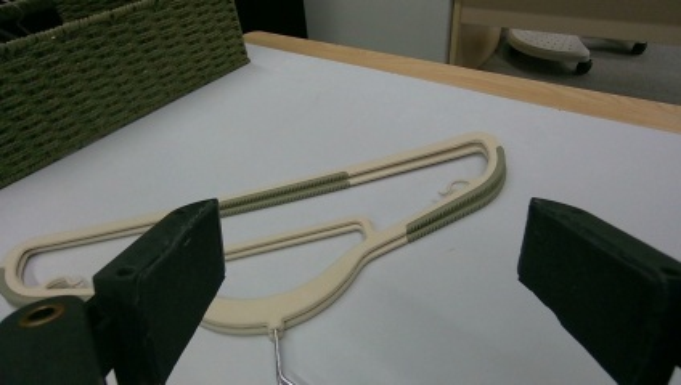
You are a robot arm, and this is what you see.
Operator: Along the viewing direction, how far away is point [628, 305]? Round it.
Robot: That's 7cm.
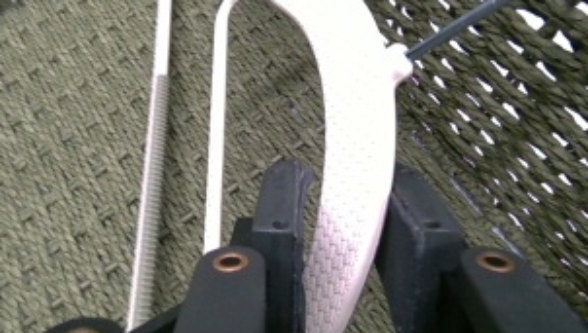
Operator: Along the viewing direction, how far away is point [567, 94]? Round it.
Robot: That's 11cm.
